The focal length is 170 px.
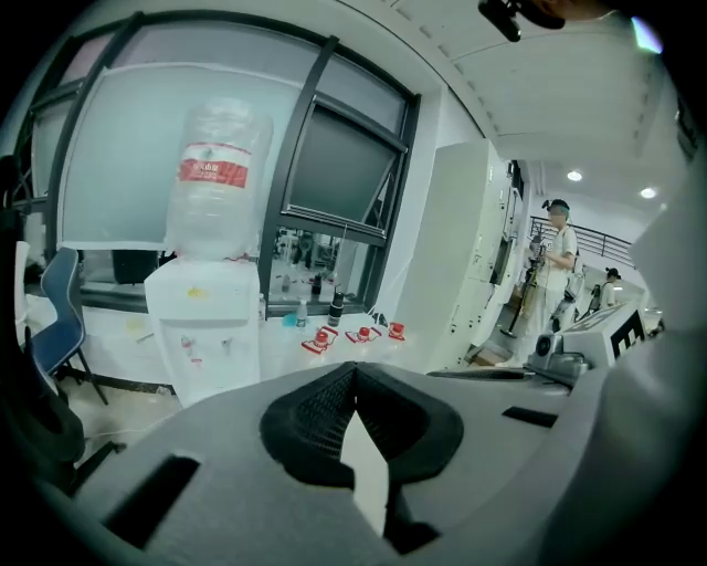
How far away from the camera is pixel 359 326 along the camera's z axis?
131.3cm

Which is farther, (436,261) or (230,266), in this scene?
(436,261)

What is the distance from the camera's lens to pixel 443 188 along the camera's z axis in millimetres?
1008

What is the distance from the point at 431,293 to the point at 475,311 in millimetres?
512

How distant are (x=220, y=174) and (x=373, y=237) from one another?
45.74 inches

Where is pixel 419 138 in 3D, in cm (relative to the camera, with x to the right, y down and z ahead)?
(57.6, -126.4, 116.2)

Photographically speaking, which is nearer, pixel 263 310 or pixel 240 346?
pixel 240 346

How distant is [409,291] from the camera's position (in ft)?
4.043

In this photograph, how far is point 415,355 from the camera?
1118mm

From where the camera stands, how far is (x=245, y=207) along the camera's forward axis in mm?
395

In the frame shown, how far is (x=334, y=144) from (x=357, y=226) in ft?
2.079

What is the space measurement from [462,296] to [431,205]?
2.243ft

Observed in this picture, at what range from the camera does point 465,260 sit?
0.884 meters

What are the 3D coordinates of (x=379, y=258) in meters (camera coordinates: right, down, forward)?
(0.228, -0.206, 1.496)

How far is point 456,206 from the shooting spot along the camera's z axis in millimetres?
932

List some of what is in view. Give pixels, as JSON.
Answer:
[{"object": "water dispenser", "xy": [201, 338]}]

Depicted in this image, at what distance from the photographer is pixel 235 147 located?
30.0 cm

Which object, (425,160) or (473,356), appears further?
(473,356)
